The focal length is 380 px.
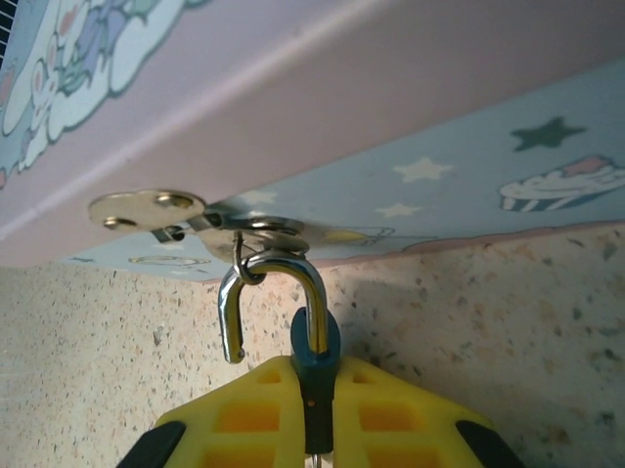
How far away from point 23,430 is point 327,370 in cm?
27.6

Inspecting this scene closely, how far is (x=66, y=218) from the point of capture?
0.06 m

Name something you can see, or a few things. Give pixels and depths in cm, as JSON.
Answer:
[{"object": "padlock", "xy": [313, 356], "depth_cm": 8.2}, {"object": "shackle", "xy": [278, 269], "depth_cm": 7.8}, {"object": "hasp", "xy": [244, 233], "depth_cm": 7.4}]

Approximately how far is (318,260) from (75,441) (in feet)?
0.61

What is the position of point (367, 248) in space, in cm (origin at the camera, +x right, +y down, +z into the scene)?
(1.3, 0.3, 9.1)

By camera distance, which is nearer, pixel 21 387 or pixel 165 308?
pixel 165 308

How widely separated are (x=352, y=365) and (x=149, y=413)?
11.7 cm

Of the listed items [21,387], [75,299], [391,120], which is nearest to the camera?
[391,120]

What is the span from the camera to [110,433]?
17.7 centimetres

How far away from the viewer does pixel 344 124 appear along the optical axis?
42mm

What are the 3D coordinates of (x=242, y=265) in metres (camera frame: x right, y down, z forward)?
(-0.014, 0.006, 0.077)

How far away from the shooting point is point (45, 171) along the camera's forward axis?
6.1 cm

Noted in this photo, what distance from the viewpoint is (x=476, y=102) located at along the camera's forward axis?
0.04 metres

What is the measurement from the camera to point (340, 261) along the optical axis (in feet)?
0.35

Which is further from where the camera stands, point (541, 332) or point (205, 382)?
point (205, 382)

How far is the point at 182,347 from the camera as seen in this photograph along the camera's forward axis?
15.3cm

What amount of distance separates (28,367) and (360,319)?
28.4 centimetres

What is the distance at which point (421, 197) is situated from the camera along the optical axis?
6.2 cm
